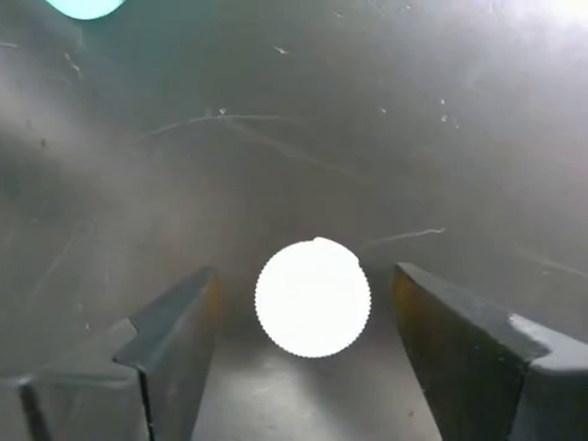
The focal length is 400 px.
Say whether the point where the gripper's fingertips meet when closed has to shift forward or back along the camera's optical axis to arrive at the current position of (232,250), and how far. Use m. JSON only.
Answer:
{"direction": "forward", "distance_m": 0.045}

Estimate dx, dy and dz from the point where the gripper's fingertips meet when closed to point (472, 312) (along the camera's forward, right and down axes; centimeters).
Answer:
(-3.1, 2.9, 0.0)

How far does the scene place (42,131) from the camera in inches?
6.44

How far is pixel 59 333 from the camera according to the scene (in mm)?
154

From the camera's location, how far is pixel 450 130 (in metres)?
0.158

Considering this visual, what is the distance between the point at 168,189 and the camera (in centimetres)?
15.9

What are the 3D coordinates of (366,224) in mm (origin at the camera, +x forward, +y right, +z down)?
(155, 28, 2)

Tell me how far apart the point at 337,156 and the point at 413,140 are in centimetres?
3.0

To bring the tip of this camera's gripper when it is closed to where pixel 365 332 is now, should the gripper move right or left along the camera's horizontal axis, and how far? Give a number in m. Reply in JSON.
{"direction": "right", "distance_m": 0.021}

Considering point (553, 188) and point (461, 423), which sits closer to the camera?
point (461, 423)

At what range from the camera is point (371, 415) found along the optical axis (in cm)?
14.7

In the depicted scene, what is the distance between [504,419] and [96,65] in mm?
185

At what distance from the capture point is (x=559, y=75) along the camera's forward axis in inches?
6.25

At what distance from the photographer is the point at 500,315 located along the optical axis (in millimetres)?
78

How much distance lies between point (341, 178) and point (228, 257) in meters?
0.054

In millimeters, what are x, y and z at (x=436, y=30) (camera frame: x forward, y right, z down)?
(162, 58, -77)

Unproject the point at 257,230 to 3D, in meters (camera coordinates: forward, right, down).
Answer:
(0.156, -0.014, 0.004)

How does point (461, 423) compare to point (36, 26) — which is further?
point (36, 26)

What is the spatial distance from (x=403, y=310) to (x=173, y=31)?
0.477 ft

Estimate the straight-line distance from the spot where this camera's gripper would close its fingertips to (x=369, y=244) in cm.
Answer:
5.0

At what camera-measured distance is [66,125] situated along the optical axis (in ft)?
0.536

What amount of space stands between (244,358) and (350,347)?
0.040m

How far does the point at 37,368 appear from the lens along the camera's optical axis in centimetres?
15.2

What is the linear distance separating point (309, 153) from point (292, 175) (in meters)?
0.011

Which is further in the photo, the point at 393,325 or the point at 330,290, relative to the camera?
the point at 393,325
